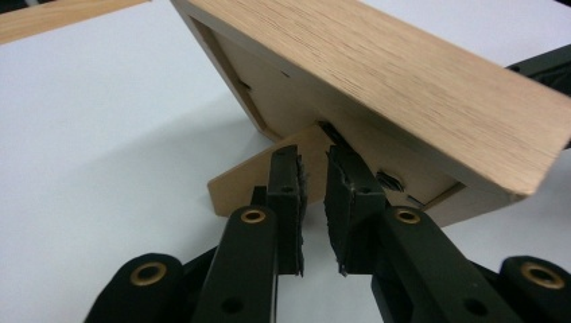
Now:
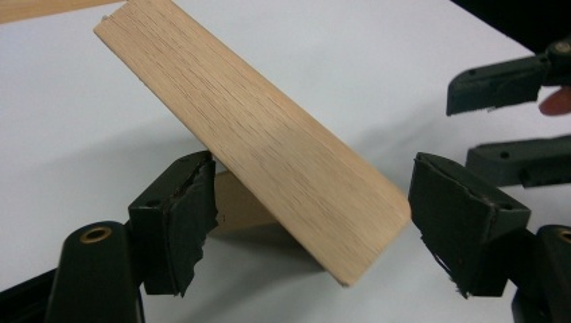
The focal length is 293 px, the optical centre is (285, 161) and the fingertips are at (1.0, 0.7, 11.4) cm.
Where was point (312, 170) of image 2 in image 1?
[449, 80]
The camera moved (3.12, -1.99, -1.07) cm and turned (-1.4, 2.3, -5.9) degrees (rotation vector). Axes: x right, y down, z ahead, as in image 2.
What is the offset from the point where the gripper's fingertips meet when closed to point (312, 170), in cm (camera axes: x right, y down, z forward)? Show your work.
Match in image 1: (449, 80)
Lens distortion: small
Corrected for the turn = (449, 80) rotated by (1.4, -2.3, 5.9) degrees = (442, 91)
Parallax in x = 442 - 312 = 130 px
Pixels from centre = 442 - 285 = 157 px
Depth = (focal length * move right - pixels from centre * move ahead) / parallax = (293 * 3.12 - 157 * (-1.07)) / 130 = (914.16 - (-167.99)) / 130 = 1082.15 / 130 = 8.3 cm
Right of the camera = (x - centre x) * depth / focal length = (312 - 285) * 8.3 / 293 = 0.8 cm
Down from the camera = (y - centre y) * depth / focal length = (170 - 161) * 8.3 / 293 = 0.3 cm
From the fingertips = (right, down, depth) - fingertips = (0.8, 0.3, 8.3) - (1.0, 0.7, 11.4) = (-0.2, -0.4, -3.1) cm
If I closed now, would that point be between the fingertips? maybe
